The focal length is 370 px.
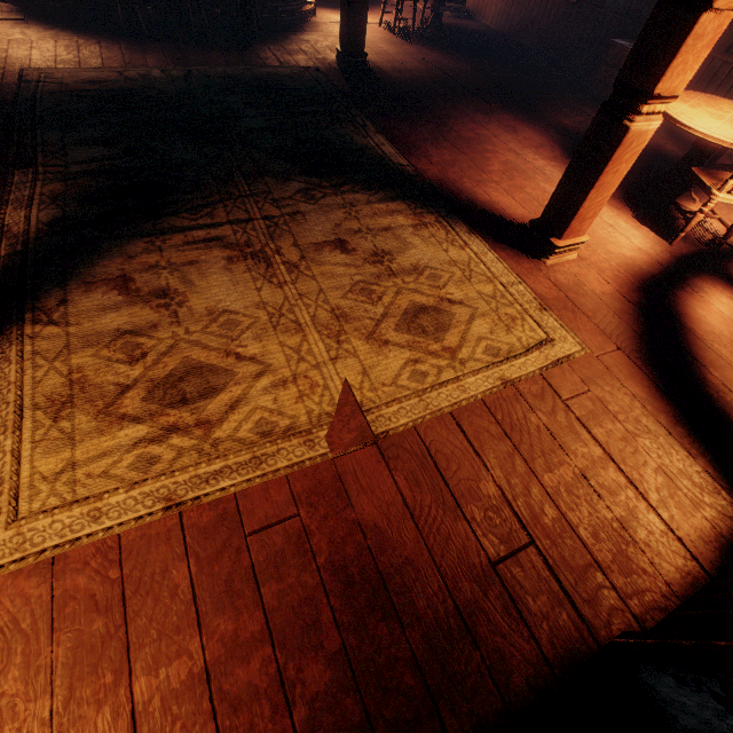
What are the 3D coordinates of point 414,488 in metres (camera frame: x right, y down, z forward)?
(0.24, 0.62, 1.87)

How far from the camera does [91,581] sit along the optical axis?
149cm

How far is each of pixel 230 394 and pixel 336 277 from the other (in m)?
1.17

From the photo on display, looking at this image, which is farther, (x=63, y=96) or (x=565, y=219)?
(x=63, y=96)

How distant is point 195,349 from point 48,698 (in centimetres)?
155

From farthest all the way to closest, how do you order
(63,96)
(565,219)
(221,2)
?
(221,2), (63,96), (565,219)

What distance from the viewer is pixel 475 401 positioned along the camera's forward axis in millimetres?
2230

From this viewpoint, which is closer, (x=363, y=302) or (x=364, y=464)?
(x=364, y=464)

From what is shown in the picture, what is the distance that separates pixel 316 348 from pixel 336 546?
1129mm

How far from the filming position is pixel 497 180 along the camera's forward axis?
12.9 ft

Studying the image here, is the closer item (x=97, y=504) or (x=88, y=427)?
(x=97, y=504)

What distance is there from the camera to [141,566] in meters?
1.54

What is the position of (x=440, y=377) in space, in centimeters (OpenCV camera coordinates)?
(46, 7, 228)

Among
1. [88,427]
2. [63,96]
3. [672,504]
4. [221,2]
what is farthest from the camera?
[221,2]

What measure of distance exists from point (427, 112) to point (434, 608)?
5460mm

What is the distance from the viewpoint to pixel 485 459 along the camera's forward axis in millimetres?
2012

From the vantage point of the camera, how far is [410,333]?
2.46 meters

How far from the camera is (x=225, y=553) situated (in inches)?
63.2

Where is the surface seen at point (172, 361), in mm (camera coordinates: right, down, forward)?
(-1117, -30, 2109)

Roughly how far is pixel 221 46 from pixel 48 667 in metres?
7.10

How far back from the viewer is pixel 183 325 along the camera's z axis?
7.43 feet

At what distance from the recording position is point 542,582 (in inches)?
66.4

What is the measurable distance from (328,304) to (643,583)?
228 centimetres
